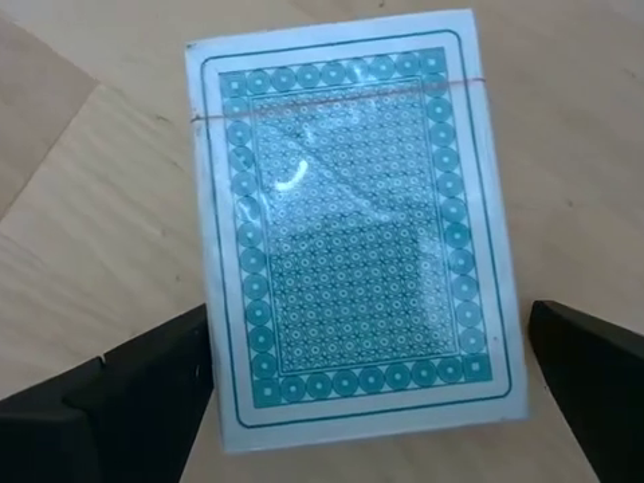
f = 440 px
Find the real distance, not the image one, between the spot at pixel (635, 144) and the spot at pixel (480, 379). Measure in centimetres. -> 8 cm
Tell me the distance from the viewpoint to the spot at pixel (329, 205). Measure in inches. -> 4 in
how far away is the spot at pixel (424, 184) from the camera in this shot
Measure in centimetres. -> 10 cm
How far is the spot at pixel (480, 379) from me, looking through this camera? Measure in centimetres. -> 9 cm
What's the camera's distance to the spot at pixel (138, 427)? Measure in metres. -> 0.07 m
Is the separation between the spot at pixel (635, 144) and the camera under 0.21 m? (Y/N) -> Y
